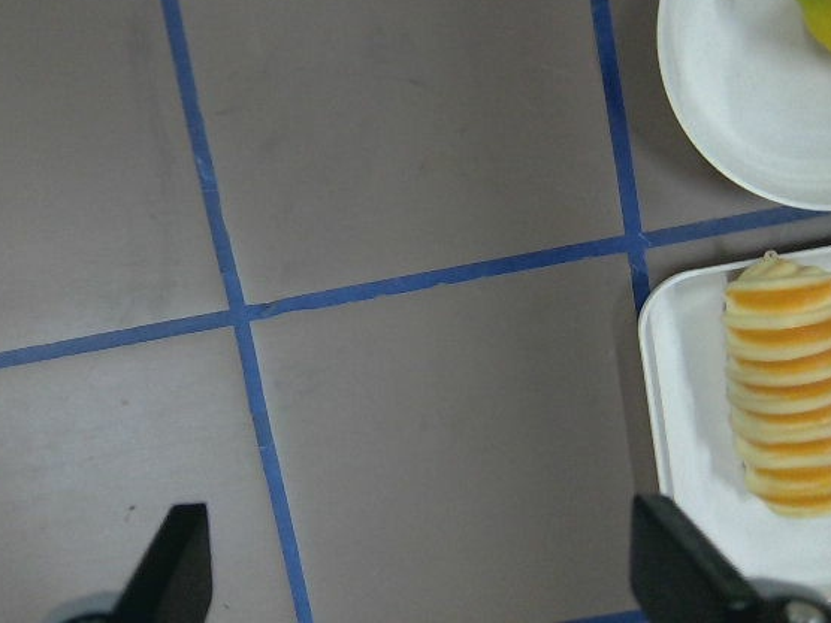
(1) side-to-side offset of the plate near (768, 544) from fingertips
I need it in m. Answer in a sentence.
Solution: The left/right gap between the gripper fingers and the plate near (768, 544) measures 0.237 m right.
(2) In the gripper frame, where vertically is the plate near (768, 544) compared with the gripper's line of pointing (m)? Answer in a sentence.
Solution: Viewed through the wrist-mounted camera, the plate near (768, 544) is displaced vertically from the gripper's boresight by 0.144 m down.
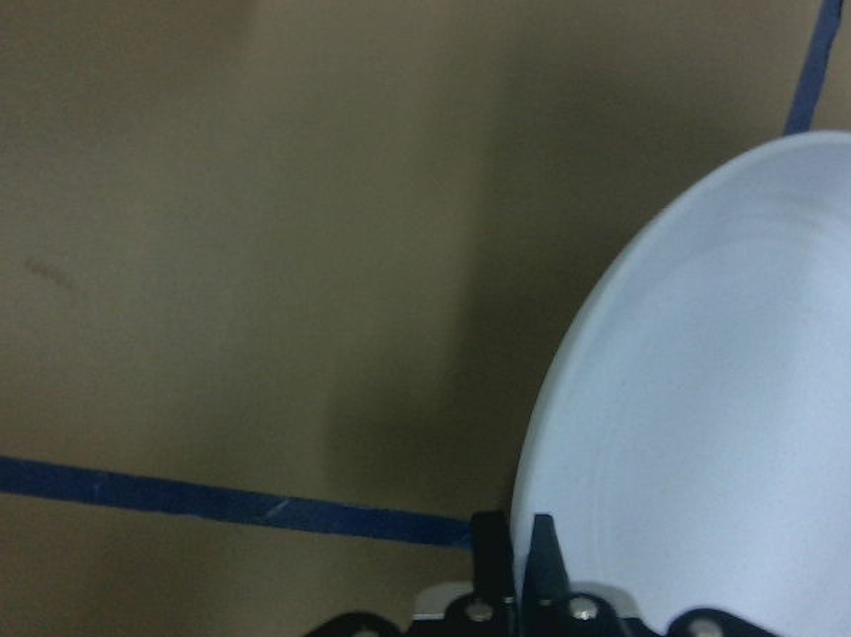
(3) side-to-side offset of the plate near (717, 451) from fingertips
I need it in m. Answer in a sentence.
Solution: The left/right gap between the gripper fingers and the plate measures 0.068 m right.
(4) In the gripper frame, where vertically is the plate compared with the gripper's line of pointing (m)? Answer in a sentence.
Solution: Viewed through the wrist-mounted camera, the plate is displaced vertically from the gripper's boresight by 0.010 m up.
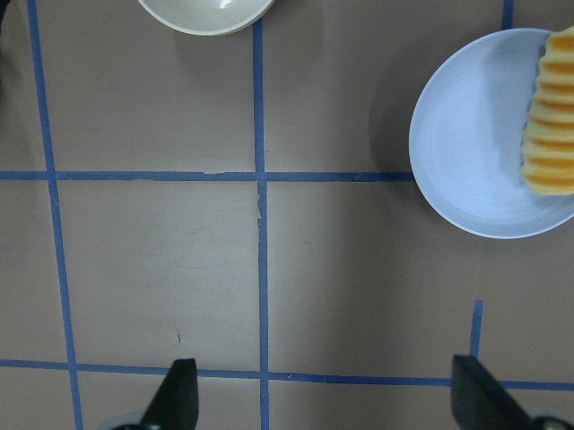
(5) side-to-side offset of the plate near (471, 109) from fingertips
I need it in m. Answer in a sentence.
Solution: The left/right gap between the gripper fingers and the plate near (471, 109) measures 0.170 m right.
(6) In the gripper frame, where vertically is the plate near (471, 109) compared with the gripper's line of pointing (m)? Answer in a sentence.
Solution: Viewed through the wrist-mounted camera, the plate near (471, 109) is displaced vertically from the gripper's boresight by 0.136 m up.
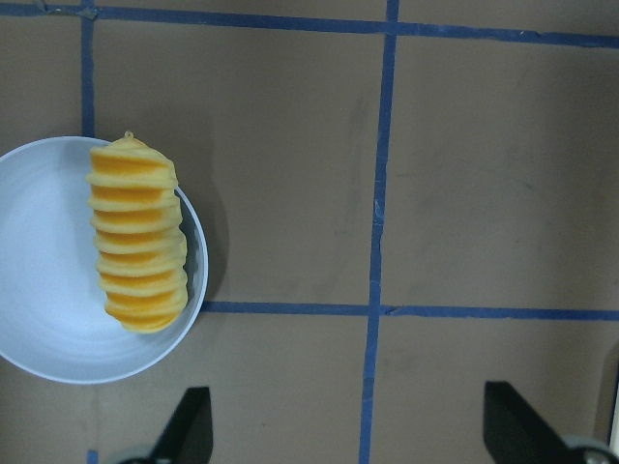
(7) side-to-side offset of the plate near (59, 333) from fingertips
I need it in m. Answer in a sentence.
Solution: The left/right gap between the gripper fingers and the plate measures 0.230 m left.
